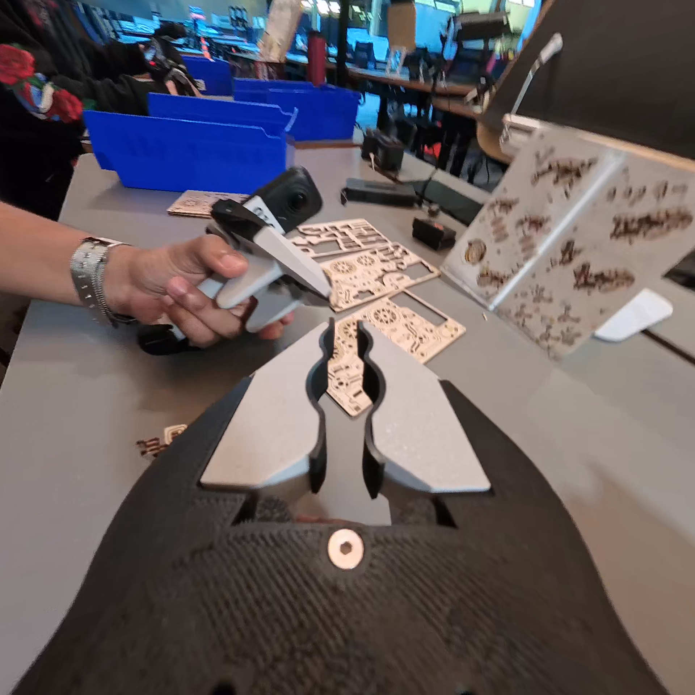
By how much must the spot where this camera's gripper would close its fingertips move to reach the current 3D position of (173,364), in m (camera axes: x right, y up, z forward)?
(-0.145, -0.028, 0.091)

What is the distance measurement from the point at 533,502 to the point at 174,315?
0.227 m

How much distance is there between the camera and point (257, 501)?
0.204 ft

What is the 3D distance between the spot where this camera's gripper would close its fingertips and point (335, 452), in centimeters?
10.2

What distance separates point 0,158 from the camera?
741 millimetres

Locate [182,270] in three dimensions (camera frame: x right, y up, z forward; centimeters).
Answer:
(-12.1, 5.7, 21.4)

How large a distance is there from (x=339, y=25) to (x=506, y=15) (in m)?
0.949

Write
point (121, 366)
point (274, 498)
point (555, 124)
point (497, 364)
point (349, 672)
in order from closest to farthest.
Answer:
1. point (349, 672)
2. point (274, 498)
3. point (121, 366)
4. point (497, 364)
5. point (555, 124)

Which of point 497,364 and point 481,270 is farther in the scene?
point 481,270

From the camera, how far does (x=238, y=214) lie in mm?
192

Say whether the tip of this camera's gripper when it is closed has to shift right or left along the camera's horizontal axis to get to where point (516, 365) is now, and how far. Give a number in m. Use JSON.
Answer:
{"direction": "right", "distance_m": 0.162}

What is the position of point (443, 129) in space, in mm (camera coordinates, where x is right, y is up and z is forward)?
(667, 1517, 2025)

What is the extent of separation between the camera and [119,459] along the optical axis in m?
0.187

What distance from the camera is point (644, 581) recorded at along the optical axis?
166 millimetres

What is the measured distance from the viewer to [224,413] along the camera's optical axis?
81mm

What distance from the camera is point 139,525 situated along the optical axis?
5.6 cm

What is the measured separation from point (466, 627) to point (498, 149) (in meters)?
0.452

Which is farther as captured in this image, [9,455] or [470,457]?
[9,455]

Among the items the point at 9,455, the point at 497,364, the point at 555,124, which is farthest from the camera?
the point at 555,124

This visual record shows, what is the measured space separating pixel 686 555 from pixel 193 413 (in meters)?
0.331

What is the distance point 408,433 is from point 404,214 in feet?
1.688

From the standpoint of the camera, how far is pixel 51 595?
0.141 meters

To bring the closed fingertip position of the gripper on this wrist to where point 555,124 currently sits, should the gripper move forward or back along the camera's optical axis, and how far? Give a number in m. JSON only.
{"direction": "forward", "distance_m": 0.146}

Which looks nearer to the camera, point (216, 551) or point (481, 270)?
point (216, 551)

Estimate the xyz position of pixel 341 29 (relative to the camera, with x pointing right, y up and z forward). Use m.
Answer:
(-0.026, 1.393, 1.276)

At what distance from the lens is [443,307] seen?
1.090 feet

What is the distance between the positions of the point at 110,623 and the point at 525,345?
34.0 centimetres
